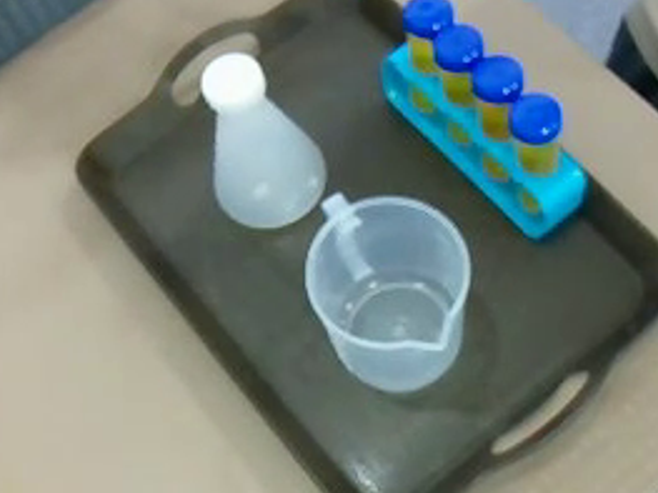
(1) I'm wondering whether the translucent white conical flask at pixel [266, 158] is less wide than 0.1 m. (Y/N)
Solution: Y
